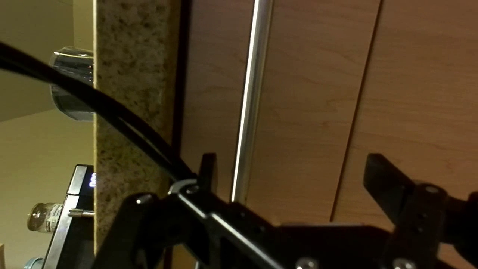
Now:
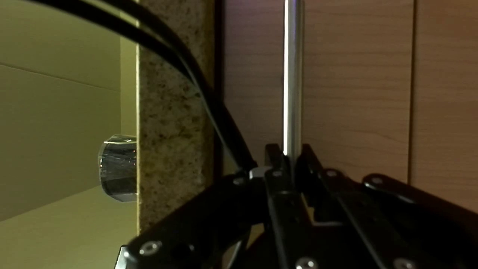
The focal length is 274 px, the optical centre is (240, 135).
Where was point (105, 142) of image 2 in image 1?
[56, 53]
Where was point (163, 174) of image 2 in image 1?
[123, 65]
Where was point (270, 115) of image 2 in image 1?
[239, 21]
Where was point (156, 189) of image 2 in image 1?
[115, 80]
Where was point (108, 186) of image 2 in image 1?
[60, 101]
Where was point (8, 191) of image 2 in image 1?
out of view
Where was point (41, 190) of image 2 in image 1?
out of view
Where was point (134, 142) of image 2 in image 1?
[90, 57]
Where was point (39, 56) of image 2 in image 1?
out of view
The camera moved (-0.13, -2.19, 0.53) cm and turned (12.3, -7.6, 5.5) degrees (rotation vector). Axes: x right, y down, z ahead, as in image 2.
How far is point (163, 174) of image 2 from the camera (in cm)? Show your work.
In image 1: (123, 65)
Lens distortion: small
Corrected for the turn = (123, 65) rotated by (-12.3, 7.6, -5.5) degrees = (163, 136)
Shift in y = 136 − 174 = -38 px
Pixels from centre = 136 − 135 = 1 px
Depth = (focal length × move down − pixels from centre × move ahead) / shift = (274 × (-2.19) − 1 × 0.53) / (-38) = (-600.06 − 0.53) / (-38) = -600.59 / (-38) = 15.8 cm
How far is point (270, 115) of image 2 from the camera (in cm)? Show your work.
In image 1: (239, 21)
Lens distortion: small
Corrected for the turn = (239, 21) rotated by (-12.3, 7.6, -5.5) degrees = (267, 84)
Shift in y = 84 − 115 = -31 px
Pixels from centre = 84 − 135 = -51 px
Depth = (focal length × move down − pixels from centre × move ahead) / shift = (274 × (-2.19) − (-51) × 0.53) / (-31) = (-600.06 − (-27.03)) / (-31) = -573.03 / (-31) = 18.5 cm
